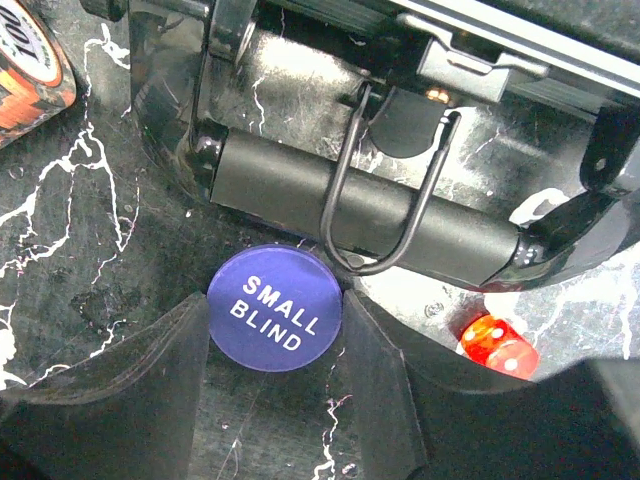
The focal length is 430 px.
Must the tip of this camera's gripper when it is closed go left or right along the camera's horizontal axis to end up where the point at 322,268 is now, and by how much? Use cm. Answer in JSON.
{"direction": "right", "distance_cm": 2.2}

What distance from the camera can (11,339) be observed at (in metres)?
0.147

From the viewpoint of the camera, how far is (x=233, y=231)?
0.143m

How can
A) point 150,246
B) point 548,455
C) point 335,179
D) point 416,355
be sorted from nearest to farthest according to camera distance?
point 548,455 → point 416,355 → point 335,179 → point 150,246

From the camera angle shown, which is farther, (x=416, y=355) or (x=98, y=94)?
(x=98, y=94)

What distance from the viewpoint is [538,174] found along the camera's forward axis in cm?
14.7

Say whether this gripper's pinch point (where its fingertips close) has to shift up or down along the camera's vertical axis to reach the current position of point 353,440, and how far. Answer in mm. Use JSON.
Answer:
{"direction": "down", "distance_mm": 61}

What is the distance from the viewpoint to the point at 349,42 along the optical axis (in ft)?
0.424

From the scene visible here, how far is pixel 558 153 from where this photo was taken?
0.145 m

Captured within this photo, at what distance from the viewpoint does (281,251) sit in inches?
5.58

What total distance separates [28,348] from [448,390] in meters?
0.153

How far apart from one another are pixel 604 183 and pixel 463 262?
4.0 cm

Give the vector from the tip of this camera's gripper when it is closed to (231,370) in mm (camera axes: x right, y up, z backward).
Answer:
(-12, -30, -11)

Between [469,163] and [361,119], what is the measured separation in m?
0.049

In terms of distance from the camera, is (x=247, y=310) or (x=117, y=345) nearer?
(x=117, y=345)

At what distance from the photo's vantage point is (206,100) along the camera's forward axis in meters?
0.106

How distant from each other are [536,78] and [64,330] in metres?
0.161

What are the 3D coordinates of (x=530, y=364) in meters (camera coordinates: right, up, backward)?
(0.069, -0.041, -0.148)

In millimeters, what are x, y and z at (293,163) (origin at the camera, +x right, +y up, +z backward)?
(-7, 21, -117)

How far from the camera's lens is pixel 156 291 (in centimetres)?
14.7

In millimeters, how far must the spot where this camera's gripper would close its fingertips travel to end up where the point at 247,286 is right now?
6

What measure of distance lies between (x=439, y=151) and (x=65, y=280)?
128 millimetres

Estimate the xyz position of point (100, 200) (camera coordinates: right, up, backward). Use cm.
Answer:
(-7.2, 1.3, -13.6)

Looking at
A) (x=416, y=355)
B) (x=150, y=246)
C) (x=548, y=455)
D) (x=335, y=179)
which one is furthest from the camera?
(x=150, y=246)

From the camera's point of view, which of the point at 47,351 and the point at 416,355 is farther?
the point at 47,351

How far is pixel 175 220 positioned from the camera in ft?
0.460

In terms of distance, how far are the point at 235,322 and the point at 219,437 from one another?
0.055 meters
